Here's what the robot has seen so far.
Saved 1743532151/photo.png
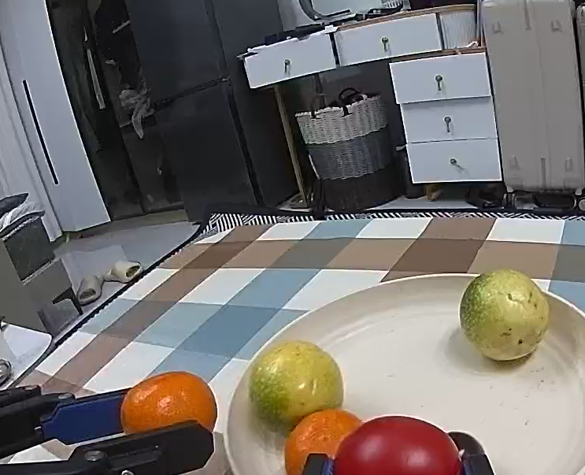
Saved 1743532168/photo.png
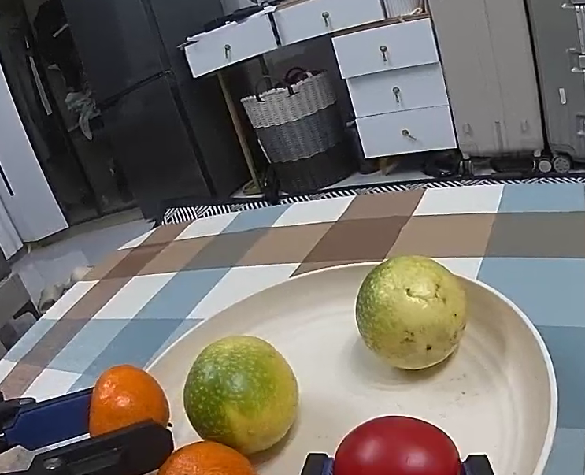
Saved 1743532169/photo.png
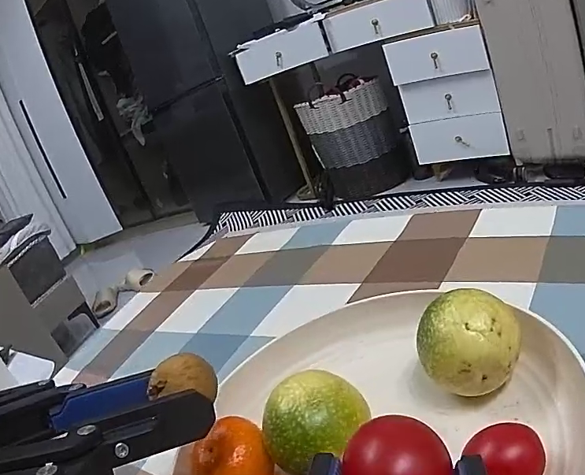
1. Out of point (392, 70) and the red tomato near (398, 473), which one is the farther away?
point (392, 70)
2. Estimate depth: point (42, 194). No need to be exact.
3293 millimetres
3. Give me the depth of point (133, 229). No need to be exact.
3149 millimetres
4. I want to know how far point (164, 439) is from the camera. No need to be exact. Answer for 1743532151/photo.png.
163 millimetres
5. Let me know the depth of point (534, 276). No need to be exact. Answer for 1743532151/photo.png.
321 millimetres
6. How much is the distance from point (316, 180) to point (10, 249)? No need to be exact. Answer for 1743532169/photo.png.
1340 millimetres
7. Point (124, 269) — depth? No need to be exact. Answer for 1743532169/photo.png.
2554 millimetres
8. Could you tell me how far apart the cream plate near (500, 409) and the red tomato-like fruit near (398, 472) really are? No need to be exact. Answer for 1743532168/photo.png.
92 millimetres
